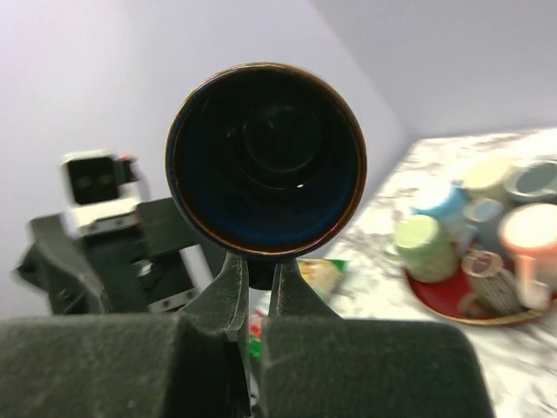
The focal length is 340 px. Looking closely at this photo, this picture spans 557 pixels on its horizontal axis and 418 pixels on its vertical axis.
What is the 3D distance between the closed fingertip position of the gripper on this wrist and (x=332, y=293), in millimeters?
639

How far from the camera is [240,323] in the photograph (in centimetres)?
7.1

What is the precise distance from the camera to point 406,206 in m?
0.786

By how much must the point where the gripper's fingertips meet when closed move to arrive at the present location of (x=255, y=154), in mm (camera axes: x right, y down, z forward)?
(-4, -42, -13)

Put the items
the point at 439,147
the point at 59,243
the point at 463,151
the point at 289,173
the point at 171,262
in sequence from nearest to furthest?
the point at 289,173 < the point at 59,243 < the point at 171,262 < the point at 463,151 < the point at 439,147

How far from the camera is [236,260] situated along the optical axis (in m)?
0.120

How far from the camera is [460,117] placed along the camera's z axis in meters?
0.795

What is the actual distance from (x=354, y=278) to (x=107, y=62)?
2.191 feet

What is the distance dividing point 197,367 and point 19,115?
76.6cm

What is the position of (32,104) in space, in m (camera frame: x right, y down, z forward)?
(-0.459, -0.196, 0.624)

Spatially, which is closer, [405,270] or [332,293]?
[405,270]

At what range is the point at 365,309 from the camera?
0.654 meters

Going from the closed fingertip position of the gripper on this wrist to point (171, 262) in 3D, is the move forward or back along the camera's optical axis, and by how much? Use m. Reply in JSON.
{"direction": "forward", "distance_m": 0.145}

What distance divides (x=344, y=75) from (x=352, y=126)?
85.8 cm

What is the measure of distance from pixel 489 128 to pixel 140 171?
2.530 ft

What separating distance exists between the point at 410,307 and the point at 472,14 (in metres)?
0.525

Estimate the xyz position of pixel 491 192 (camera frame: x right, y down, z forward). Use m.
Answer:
(0.336, -0.029, 0.541)

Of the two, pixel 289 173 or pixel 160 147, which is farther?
pixel 160 147

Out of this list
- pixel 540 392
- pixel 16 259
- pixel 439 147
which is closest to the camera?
pixel 540 392

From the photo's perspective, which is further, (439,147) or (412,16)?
(439,147)

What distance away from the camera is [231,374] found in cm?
5.6

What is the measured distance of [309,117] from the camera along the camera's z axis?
126mm

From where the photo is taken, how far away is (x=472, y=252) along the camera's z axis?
0.539 metres

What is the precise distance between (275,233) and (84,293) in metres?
0.145

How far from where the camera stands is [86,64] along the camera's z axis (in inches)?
25.58

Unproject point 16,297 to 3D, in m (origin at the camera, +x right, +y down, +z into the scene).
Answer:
(-0.509, 0.166, 0.648)

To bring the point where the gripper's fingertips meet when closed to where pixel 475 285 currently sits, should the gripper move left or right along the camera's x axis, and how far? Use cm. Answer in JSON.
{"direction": "right", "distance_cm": 26.4}
